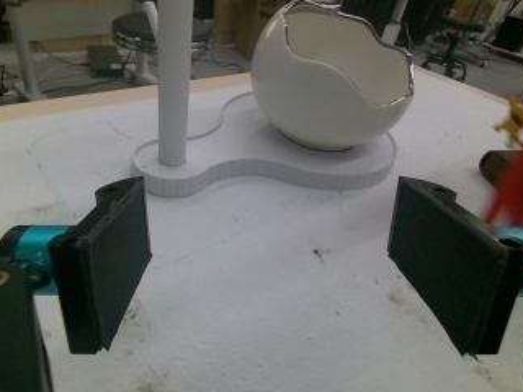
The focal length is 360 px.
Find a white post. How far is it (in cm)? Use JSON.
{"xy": [174, 120], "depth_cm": 23.7}
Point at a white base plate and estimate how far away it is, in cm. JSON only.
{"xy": [247, 149], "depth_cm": 29.1}
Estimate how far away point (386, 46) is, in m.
0.318
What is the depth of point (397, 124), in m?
0.415
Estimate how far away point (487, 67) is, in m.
3.111
